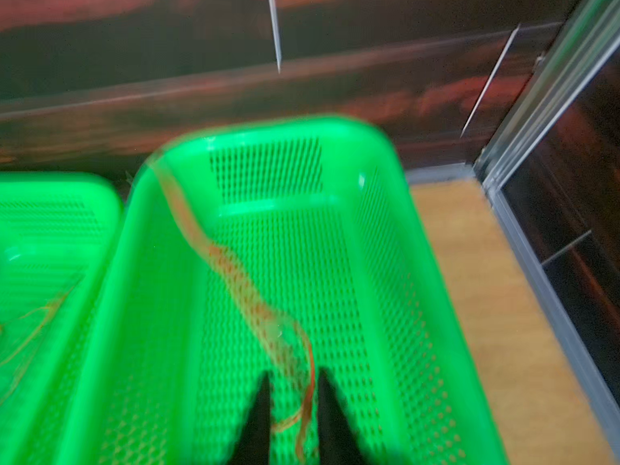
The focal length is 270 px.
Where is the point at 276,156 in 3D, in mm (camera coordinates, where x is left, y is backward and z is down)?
(40, -312, -83)

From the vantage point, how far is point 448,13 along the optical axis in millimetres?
243

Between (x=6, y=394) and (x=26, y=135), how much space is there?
0.847 feet

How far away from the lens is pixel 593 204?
0.29m

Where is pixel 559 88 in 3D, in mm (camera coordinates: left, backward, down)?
(-252, -292, -138)

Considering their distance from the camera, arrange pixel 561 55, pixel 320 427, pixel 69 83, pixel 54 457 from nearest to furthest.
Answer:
pixel 320 427, pixel 54 457, pixel 69 83, pixel 561 55

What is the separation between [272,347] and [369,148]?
0.708ft

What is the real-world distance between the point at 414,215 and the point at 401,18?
162mm

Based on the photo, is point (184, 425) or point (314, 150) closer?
point (184, 425)

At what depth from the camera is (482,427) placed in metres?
0.17

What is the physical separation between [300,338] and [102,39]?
31.0 cm

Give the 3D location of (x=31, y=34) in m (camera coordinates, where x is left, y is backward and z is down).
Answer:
(0.230, -0.205, -0.153)

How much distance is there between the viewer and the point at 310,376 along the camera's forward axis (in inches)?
10.30

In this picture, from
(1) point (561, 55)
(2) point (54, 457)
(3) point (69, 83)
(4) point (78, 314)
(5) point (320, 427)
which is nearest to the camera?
(5) point (320, 427)

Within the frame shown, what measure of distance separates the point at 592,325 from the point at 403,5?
0.35m

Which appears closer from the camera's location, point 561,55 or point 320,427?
point 320,427

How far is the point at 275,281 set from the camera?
31.0 centimetres

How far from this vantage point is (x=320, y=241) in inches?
13.08

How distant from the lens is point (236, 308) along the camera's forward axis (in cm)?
29.5

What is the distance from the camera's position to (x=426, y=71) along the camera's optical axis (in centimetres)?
28.5

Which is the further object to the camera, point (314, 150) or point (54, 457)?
point (314, 150)

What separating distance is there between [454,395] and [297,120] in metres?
0.27

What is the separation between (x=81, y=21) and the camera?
20.4 cm
